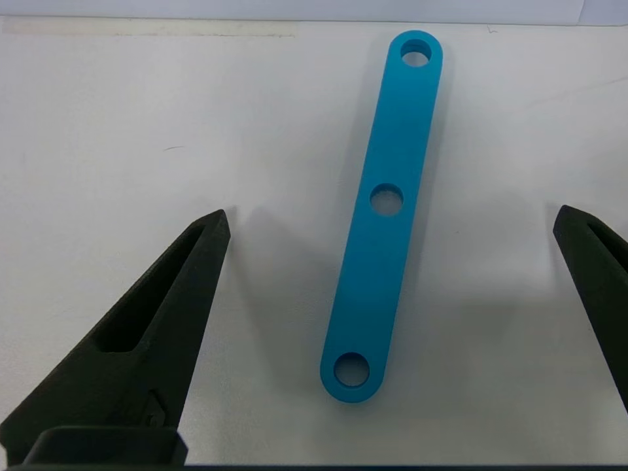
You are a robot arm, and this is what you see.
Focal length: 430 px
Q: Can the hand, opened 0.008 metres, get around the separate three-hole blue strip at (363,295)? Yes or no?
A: No
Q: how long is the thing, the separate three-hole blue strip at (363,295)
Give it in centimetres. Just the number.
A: 12.3
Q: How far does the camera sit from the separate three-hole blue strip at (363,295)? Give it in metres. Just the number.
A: 0.125
